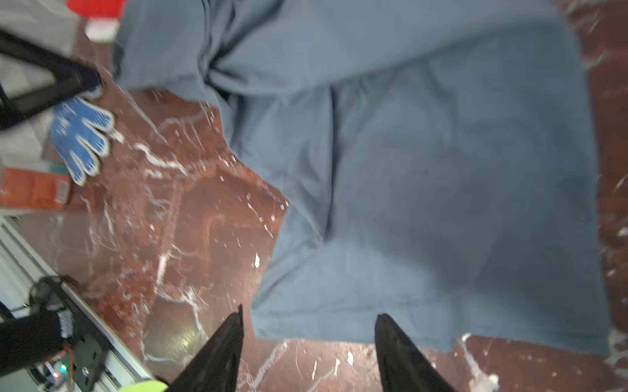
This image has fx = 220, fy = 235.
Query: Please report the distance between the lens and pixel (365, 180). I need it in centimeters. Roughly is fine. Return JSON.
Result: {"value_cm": 19}
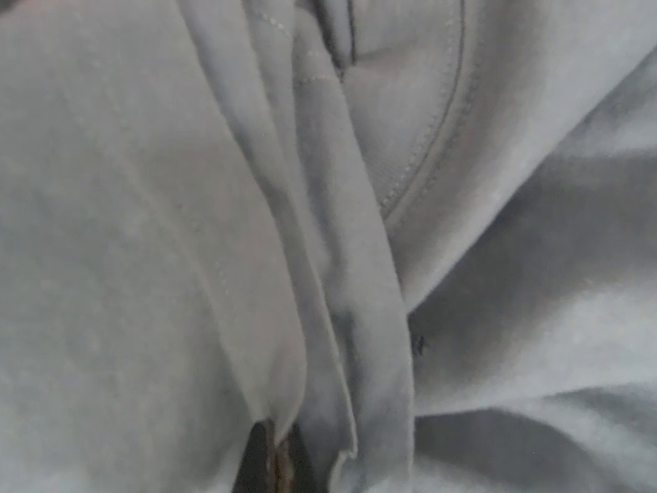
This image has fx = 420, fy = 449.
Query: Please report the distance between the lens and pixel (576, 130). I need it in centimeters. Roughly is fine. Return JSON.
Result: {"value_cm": 10}
